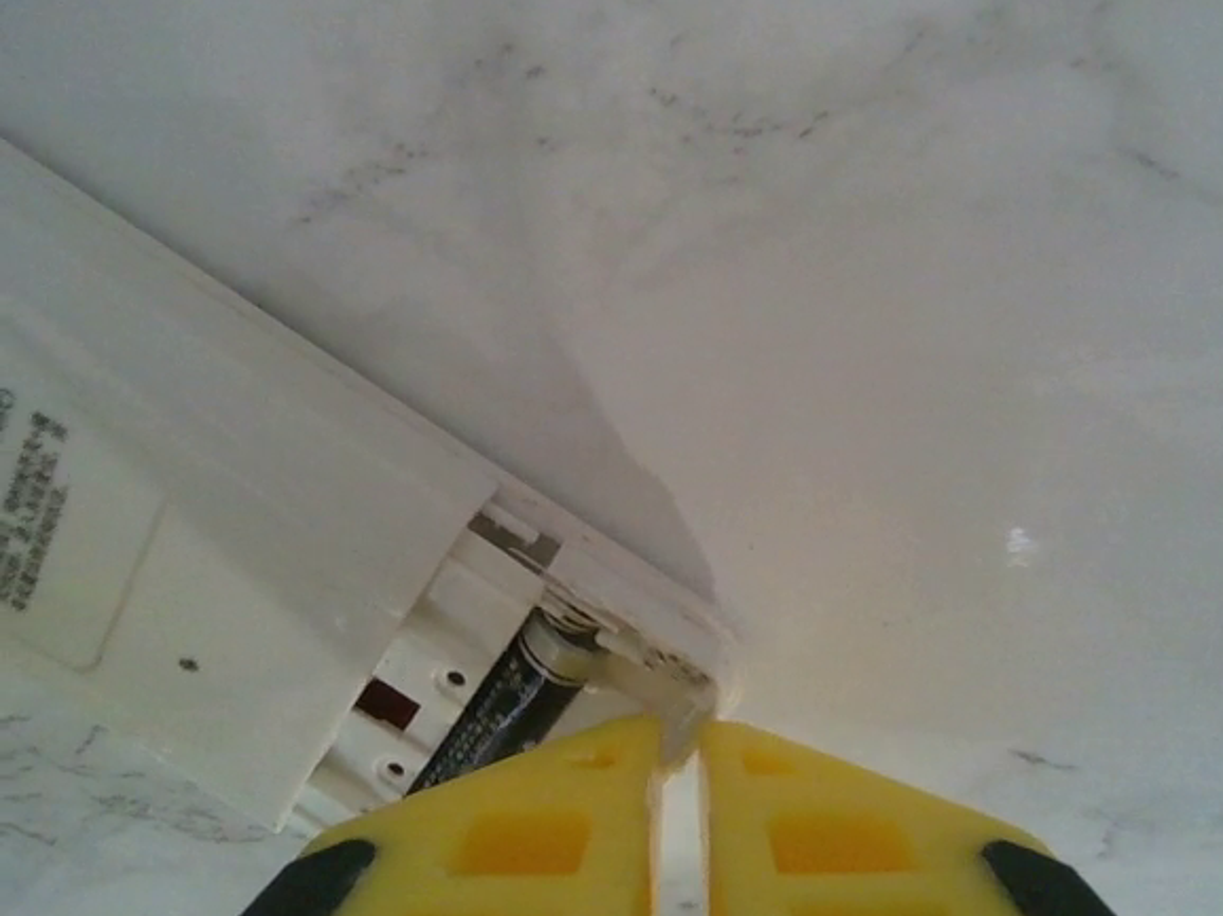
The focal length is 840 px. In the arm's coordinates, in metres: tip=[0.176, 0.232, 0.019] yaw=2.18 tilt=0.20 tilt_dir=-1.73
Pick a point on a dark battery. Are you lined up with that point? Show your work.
Dark battery: at (538, 675)
Spot straight below the gripper: (695, 701)
Offset right in the picture ≈ -0.016 m
Offset up in the picture ≈ 0.011 m
Picture right, in the arm's axes = (cos(yaw), sin(yaw)) = (cos(2.18), sin(2.18)) = (-0.572, 0.820)
Picture up, in the arm's axes = (-sin(yaw), cos(yaw)) = (-0.820, -0.572)
Move = offset right × picture right + offset up × picture up = -0.016 × (-0.572, 0.820) + 0.011 × (-0.820, -0.572) = (0.000, -0.019) m
Goal = tip + move = (0.176, 0.232) + (0.000, -0.019) = (0.176, 0.213) m
Length of the move = √(0.000² + (-0.019)²) = 0.019 m
Lined up (within 0.02 m)? 0.019 < 0.02, so yes
